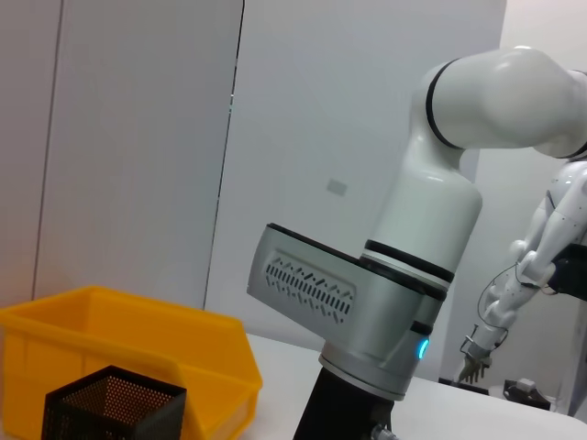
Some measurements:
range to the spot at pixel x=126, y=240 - 71.3 centimetres
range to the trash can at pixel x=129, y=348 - 46.8 centimetres
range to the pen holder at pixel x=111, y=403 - 44.8 centimetres
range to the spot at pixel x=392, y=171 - 88.9 centimetres
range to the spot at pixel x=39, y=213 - 55.9 centimetres
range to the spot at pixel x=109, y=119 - 63.6 centimetres
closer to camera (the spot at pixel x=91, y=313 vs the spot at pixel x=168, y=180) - the spot at pixel x=91, y=313
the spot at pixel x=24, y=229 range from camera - 54.3 centimetres
